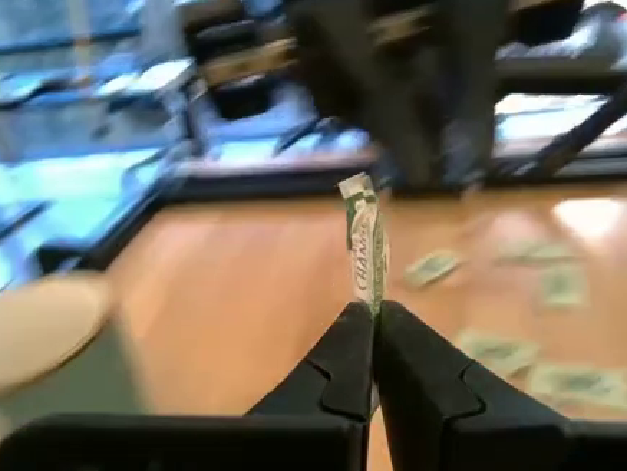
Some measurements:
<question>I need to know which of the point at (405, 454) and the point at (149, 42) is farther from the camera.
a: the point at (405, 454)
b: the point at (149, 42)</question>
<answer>b</answer>
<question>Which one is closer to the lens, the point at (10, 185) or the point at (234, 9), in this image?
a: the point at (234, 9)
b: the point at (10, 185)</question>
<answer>a</answer>
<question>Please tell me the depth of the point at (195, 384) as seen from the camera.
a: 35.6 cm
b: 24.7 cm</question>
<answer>a</answer>
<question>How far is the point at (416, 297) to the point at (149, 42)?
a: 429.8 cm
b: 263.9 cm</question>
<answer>b</answer>
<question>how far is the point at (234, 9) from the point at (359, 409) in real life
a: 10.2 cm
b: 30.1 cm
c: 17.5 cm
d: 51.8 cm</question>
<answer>c</answer>
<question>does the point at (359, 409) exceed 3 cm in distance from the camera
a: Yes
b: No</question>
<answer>a</answer>
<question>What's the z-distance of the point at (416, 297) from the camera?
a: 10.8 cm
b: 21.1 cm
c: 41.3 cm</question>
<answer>c</answer>
